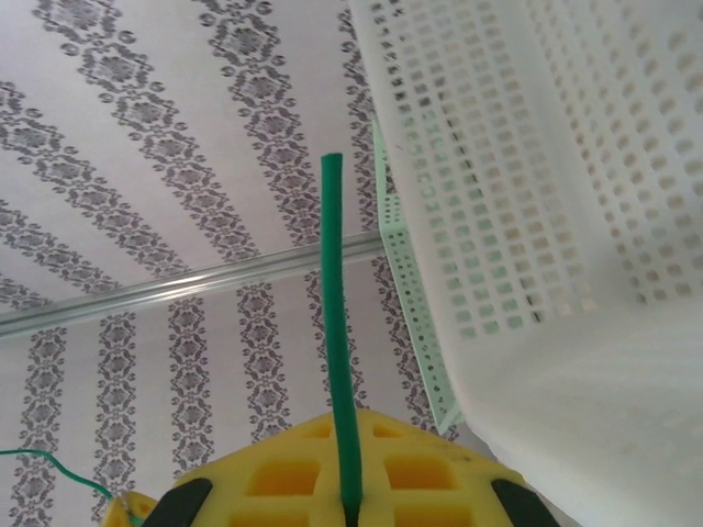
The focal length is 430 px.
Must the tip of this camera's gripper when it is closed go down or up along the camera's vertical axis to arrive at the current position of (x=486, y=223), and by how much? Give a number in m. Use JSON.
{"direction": "up", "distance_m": 0.063}

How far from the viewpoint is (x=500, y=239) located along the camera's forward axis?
0.851 ft

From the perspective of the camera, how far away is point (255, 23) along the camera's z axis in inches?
16.62

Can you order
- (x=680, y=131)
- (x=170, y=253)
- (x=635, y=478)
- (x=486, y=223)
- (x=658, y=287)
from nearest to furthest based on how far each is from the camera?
(x=635, y=478), (x=680, y=131), (x=658, y=287), (x=486, y=223), (x=170, y=253)

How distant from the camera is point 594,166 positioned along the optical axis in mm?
238

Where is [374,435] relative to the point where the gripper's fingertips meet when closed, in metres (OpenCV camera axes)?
(0.003, -0.005, -0.015)

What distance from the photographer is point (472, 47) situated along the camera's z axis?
0.984 ft

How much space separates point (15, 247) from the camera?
651mm

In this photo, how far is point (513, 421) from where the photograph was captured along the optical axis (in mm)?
196

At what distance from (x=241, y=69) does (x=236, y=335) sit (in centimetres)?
48.5

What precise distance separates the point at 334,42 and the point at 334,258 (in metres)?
0.458

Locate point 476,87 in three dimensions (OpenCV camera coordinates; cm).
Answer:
(8.5, -12.4, 29.5)

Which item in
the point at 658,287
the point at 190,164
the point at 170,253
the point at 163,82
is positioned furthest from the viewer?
the point at 170,253

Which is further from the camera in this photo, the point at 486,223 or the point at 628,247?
the point at 486,223

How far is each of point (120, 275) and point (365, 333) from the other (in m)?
0.458

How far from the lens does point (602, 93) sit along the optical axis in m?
0.220

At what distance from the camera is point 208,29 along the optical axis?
0.417 metres

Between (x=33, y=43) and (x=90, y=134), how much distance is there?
11.6 cm

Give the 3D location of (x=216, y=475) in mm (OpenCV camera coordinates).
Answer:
(-20, 31, 64)

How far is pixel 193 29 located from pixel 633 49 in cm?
38.2

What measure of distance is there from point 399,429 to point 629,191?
7.87 inches

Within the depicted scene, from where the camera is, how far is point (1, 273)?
70.1 cm

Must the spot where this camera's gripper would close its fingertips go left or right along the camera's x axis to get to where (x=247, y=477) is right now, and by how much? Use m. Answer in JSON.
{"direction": "left", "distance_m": 0.016}

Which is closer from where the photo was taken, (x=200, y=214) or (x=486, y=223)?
(x=486, y=223)

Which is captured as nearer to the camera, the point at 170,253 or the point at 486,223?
the point at 486,223

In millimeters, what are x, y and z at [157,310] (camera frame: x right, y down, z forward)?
(-374, 81, 830)

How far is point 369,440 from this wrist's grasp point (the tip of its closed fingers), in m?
0.019
